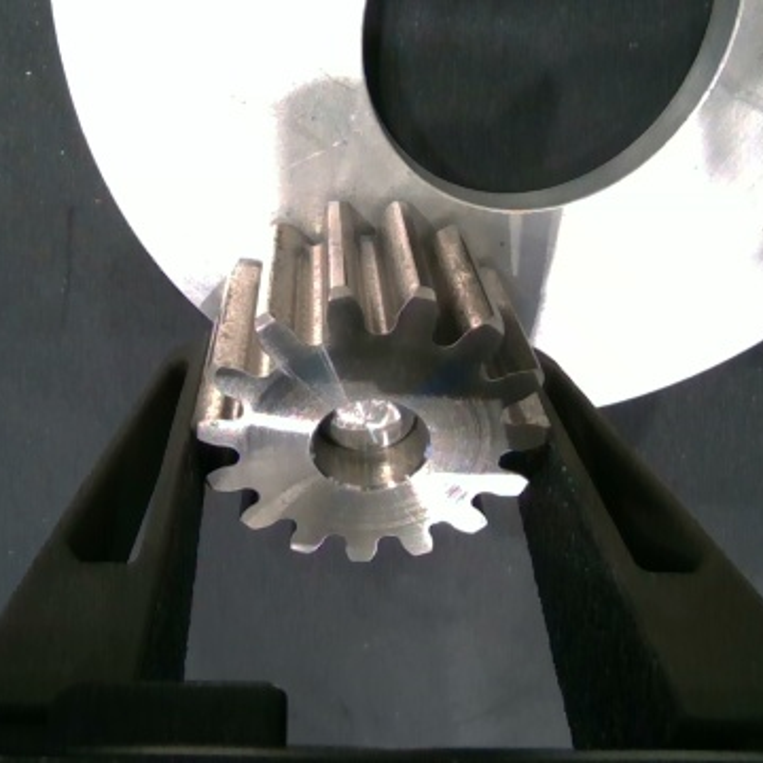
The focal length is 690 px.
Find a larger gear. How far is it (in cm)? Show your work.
Pixel: (369, 403)
Opposite edges: (210, 348), (542, 417)
Span in the image = √((542 - 210)² + (417 - 348)²) = 339 px
Physical span ≈ 4.8 cm
Depth = focal length · physical span / span in the image = 690 · 4.8 / 339 = 9.8 cm
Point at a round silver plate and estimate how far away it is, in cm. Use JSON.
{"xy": [670, 255], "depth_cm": 11.6}
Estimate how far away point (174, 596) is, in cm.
8.2
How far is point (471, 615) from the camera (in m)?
0.187
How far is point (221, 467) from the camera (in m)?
0.102
